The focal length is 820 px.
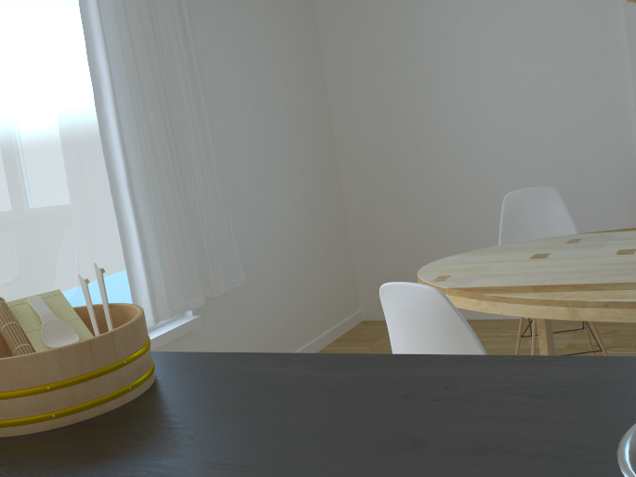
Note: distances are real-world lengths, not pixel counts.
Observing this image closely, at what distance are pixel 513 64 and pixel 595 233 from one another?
1538mm

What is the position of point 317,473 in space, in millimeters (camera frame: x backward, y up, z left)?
(-1121, -313, 0)

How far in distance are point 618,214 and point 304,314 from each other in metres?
1.89

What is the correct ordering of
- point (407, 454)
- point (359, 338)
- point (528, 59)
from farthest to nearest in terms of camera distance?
point (359, 338)
point (528, 59)
point (407, 454)

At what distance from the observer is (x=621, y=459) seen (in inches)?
39.8

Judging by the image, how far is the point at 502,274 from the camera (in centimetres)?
305

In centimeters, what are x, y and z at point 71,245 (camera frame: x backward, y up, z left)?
(-349, -3, 104)

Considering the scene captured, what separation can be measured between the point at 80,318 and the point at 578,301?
5.03 feet

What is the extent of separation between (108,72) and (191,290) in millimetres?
1043

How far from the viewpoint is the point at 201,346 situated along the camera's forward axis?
4064 mm

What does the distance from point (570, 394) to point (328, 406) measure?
38 centimetres

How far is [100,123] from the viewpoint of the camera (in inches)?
138

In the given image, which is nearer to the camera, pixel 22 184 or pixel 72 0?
pixel 22 184

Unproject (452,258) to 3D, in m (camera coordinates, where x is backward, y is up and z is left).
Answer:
(-3.47, -0.08, -0.57)

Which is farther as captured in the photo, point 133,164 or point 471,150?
point 471,150

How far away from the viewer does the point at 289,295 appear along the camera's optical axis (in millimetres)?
4783

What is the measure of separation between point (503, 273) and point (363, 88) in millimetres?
2423

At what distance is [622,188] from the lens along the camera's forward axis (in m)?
4.56

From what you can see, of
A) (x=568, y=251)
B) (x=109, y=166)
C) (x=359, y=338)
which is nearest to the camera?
(x=568, y=251)

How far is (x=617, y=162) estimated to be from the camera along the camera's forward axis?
4538mm

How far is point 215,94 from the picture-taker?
4264 millimetres

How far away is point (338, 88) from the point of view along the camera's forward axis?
5269 millimetres

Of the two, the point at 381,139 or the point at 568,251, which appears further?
the point at 381,139
